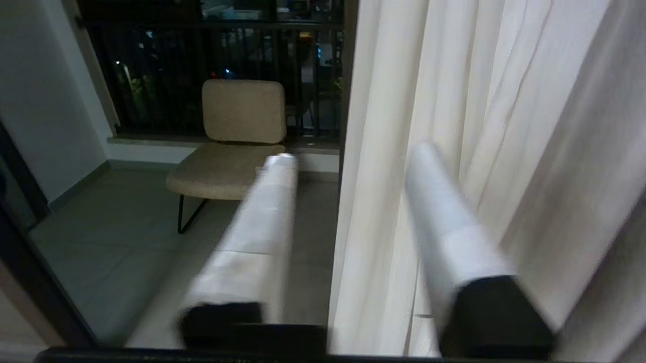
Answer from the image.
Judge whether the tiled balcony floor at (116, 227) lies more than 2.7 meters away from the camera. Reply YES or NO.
NO
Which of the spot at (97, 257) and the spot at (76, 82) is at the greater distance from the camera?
The spot at (76, 82)
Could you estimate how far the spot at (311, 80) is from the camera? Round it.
2.1 meters
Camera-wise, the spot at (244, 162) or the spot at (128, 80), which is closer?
The spot at (244, 162)
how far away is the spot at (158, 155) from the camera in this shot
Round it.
2.4 meters
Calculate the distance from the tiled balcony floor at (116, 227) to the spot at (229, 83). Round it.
1.1 meters
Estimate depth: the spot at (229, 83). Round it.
1.9 meters
